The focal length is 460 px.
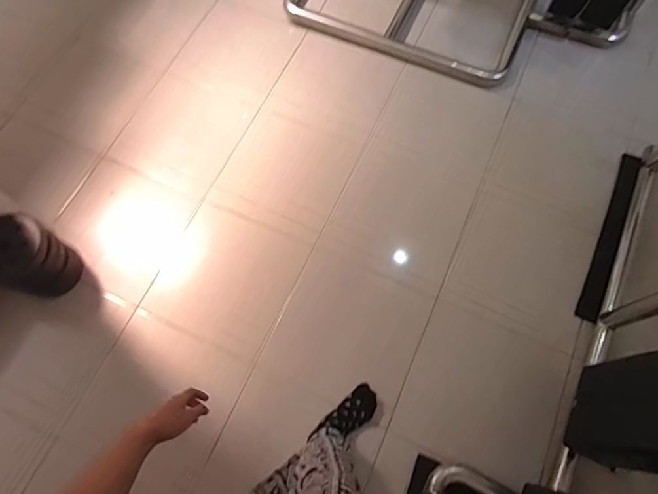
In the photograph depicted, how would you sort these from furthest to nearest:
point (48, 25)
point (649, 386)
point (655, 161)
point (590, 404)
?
point (48, 25), point (655, 161), point (590, 404), point (649, 386)

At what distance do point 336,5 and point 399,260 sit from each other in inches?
42.01

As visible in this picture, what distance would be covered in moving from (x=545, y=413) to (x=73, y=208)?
1523 millimetres

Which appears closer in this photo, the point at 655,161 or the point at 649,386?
the point at 649,386

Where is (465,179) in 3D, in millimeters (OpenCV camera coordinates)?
(448, -220, 1526)

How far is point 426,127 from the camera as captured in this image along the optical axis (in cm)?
161.4

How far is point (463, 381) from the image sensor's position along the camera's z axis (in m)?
1.273

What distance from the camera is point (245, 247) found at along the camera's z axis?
4.645ft

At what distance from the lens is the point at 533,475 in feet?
3.833

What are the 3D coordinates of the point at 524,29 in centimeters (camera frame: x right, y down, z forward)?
(71.0, -79.2, 170.2)

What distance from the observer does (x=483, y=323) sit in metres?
1.334

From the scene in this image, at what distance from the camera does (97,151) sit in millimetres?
1523

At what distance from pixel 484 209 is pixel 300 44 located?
2.987 feet

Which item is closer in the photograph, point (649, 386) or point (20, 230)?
point (649, 386)

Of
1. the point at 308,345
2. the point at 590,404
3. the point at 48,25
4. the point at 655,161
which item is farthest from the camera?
the point at 48,25

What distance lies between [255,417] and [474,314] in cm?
68.2

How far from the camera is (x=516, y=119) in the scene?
62.79 inches

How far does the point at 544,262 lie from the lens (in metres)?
1.409

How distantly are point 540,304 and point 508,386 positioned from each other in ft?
0.853

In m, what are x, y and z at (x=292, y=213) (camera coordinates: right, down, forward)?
(-0.116, -0.105, 1.455)

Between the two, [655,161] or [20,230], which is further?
[655,161]

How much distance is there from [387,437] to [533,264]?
67.0cm

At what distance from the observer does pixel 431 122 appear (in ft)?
5.314
